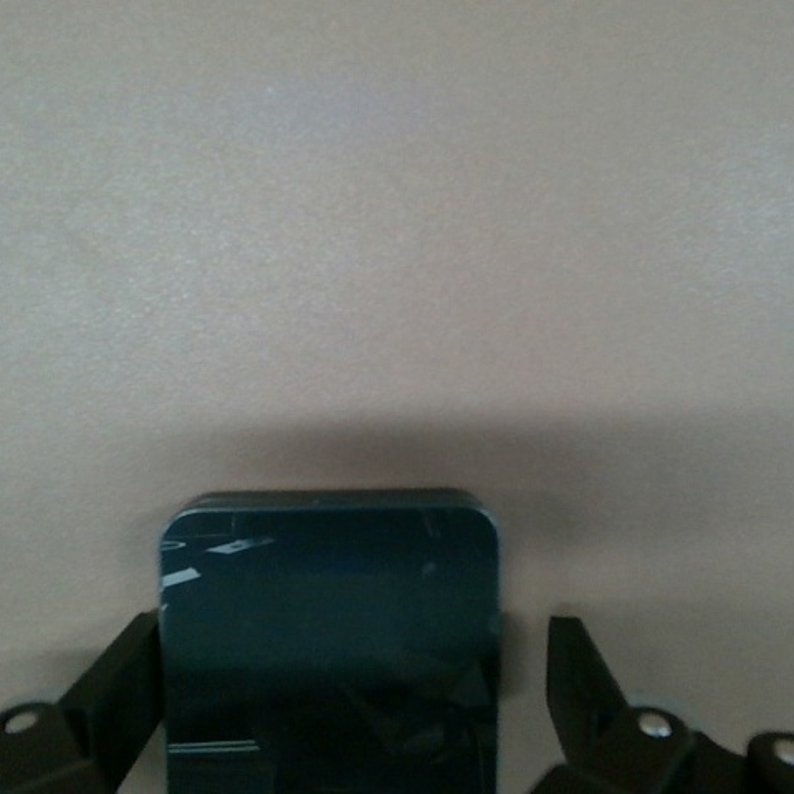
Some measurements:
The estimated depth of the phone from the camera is five inches.
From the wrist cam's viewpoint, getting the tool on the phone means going up.
